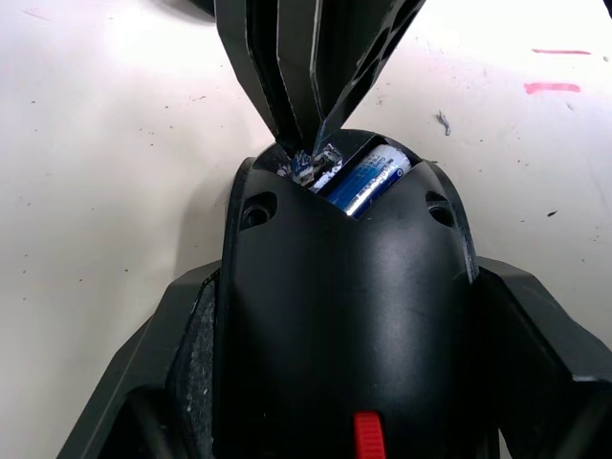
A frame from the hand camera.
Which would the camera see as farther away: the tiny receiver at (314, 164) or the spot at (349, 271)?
The tiny receiver at (314, 164) is further away.
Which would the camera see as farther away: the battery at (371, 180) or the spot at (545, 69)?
The spot at (545, 69) is further away.
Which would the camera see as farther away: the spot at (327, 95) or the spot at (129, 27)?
The spot at (129, 27) is further away.
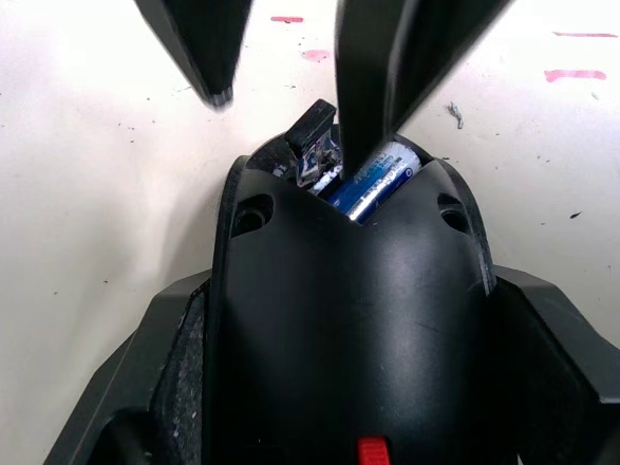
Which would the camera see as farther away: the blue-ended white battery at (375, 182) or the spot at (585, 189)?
The spot at (585, 189) is further away.
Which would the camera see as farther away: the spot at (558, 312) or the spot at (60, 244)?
The spot at (60, 244) is further away.
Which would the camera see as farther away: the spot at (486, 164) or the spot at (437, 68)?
The spot at (486, 164) is further away.
